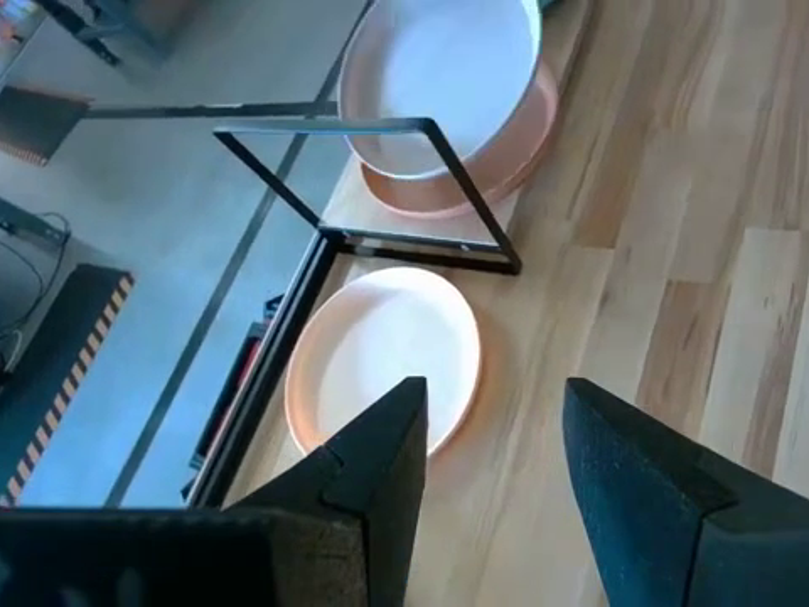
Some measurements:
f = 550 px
Along the approach direction, how far must the gripper still advance to reach the terracotta pink plate seen at (390, 331)? A rough figure will do. Answer: Approx. 36 cm
does the tool need to go right to center on the terracotta pink plate seen at (390, 331)
Yes or no? Answer: No
